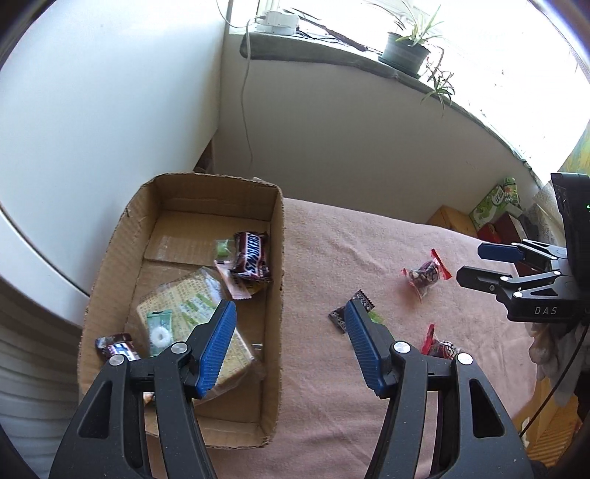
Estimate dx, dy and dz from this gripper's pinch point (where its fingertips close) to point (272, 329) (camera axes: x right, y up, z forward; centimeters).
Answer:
(-1.5, -3.8, 5.4)

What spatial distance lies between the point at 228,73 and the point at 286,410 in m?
0.72

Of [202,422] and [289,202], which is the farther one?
[289,202]

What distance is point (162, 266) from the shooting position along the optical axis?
22.9 centimetres

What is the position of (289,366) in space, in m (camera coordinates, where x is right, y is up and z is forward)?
(-0.001, -0.121, 0.203)

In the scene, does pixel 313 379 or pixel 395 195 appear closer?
pixel 313 379

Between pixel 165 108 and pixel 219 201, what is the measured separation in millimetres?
213

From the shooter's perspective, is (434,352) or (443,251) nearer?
(434,352)

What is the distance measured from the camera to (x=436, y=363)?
65 mm

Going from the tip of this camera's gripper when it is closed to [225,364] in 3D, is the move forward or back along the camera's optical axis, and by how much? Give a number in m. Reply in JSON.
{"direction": "forward", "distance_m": 0.028}

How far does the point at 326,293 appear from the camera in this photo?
25.5cm

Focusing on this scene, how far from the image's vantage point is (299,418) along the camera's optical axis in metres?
0.17

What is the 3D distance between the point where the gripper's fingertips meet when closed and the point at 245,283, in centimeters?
9.6

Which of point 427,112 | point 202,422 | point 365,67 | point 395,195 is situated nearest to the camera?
point 202,422

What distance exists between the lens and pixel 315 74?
0.47 metres

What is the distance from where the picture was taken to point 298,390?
7.45 inches

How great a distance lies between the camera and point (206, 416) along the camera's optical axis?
155mm

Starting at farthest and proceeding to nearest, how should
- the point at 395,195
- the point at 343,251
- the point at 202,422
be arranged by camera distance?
the point at 395,195
the point at 343,251
the point at 202,422

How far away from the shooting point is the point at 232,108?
566 mm

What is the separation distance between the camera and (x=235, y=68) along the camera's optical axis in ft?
1.51

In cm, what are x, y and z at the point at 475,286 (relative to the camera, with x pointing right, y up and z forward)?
(15.2, -3.4, 13.9)

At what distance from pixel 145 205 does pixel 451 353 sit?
411 millimetres

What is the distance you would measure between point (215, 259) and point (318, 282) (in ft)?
0.40

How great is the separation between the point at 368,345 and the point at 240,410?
0.16 meters

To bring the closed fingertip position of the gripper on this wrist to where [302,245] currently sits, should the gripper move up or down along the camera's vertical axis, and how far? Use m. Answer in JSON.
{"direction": "up", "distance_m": 0.034}

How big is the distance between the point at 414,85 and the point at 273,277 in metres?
0.66

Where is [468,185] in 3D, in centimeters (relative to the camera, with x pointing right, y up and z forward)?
(76.0, 25.3, 72.8)
